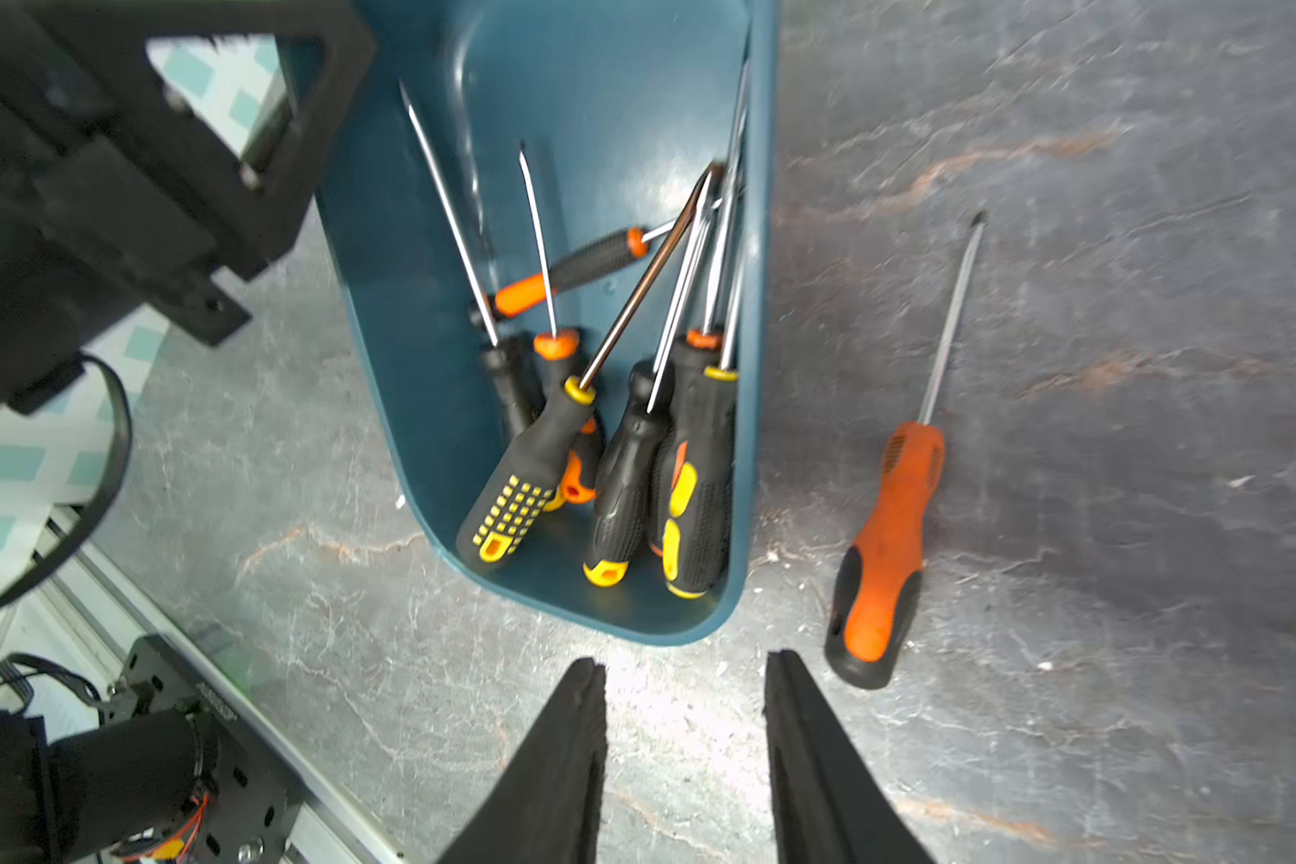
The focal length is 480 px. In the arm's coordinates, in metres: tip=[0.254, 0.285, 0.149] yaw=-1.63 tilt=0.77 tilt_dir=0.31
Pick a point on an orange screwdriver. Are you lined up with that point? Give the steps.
Orange screwdriver: pixel (886, 538)
Where the gripper would land, going straight down: (782, 612)
Offset right in the image ≈ 0.045 m
Offset up in the image ≈ 0.031 m
Image right, in the arm's axes = (cos(yaw), sin(yaw)) = (cos(-1.63), sin(-1.63)) = (-0.059, -0.998)
Image up, in the arm's axes = (-sin(yaw), cos(yaw)) = (0.998, -0.059)
Move = offset right × image right + offset up × image up = 0.045 × (-0.059, -0.998) + 0.031 × (0.998, -0.059) = (0.028, -0.047) m
Goal = tip + move = (0.254, 0.285) + (0.028, -0.047) = (0.282, 0.238) m
Length of the move = √(0.028² + (-0.047)²) = 0.055 m
Lined up (within 0.02 m)? 0.055 ≥ 0.02, so no
